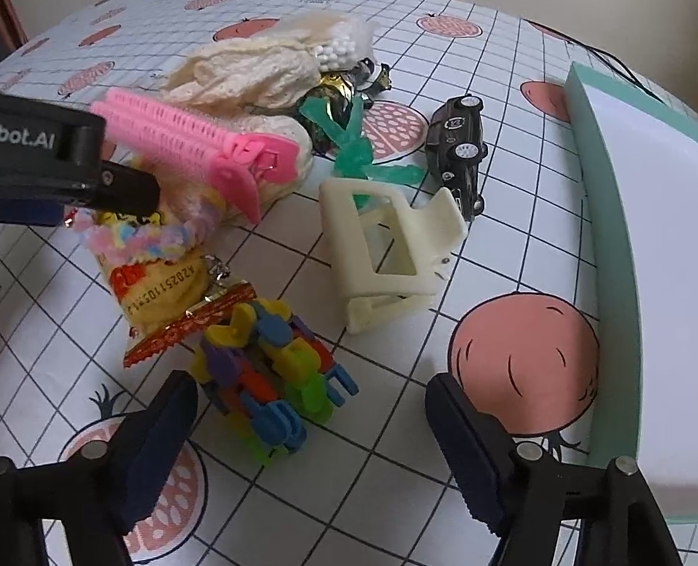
How far off is the black toy car at (x=457, y=146) from whoever took this picture? In mm, please. 145 millimeters
Estimate the distance between the camera and the snack packet at (x=162, y=291). In mm, please. 117 millimeters
For the spot at pixel (x=418, y=362) and the spot at pixel (x=287, y=121), which is farther from the camera? the spot at pixel (x=287, y=121)
I want to know how far the black toy car at (x=457, y=146) is from the snack packet at (x=162, y=291). In mm, please. 129 millimeters
So how far away from us is the spot at pixel (x=30, y=119) in this picture? In mm, please. 57 millimeters
How far into the scene is the spot at pixel (x=478, y=361), counting from the camera? In mm, please. 132 millimeters
depth from camera for the spot at pixel (x=440, y=117)
In mm, please. 168 millimeters
